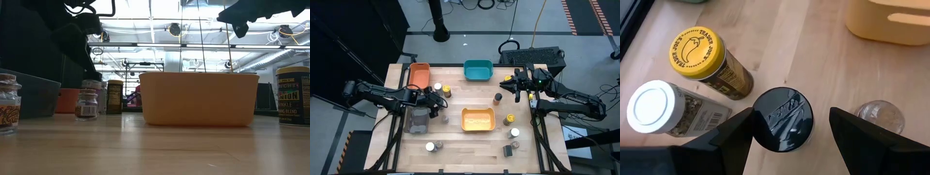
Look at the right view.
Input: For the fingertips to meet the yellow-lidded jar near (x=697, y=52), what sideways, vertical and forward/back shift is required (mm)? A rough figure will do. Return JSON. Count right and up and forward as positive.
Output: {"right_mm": -77, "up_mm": 39, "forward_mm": 38}
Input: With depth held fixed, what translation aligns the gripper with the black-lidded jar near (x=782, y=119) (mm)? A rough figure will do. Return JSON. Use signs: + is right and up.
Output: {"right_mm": -6, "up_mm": 0}
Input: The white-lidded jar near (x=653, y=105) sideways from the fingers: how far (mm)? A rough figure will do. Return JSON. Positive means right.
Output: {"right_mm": -110}
